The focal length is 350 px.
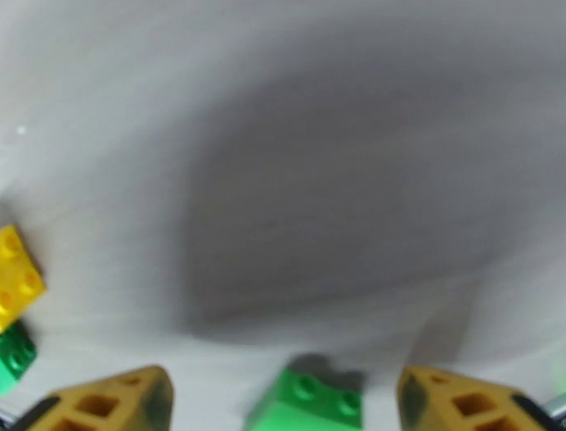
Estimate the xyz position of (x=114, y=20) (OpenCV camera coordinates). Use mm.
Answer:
(-47, -54, 75)

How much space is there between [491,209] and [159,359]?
11.8 cm

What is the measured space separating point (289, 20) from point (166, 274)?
0.254 feet

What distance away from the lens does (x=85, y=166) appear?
9.0 cm

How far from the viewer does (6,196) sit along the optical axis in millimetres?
100

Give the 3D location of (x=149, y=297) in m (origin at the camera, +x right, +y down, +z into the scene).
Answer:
(-0.043, 0.026, 0.102)

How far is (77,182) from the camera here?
0.092 meters

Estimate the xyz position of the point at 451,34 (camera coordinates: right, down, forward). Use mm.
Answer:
(40, -43, 65)

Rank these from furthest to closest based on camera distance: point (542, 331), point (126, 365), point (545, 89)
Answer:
1. point (126, 365)
2. point (542, 331)
3. point (545, 89)

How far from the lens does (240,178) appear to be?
8.5 centimetres

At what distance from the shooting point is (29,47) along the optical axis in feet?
0.261

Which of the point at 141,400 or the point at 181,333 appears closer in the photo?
the point at 141,400

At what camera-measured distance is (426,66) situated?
0.069 metres

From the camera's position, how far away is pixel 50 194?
0.314 ft

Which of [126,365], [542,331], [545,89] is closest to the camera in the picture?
[545,89]

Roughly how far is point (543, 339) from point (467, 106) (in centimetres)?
8.8

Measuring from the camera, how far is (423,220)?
0.267 ft

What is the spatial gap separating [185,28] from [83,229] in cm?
7.0

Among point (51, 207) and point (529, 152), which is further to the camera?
point (51, 207)

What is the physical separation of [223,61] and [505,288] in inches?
3.93

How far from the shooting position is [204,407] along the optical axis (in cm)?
11.7

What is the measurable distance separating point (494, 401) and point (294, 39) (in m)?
0.099

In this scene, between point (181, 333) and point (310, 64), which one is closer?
point (310, 64)
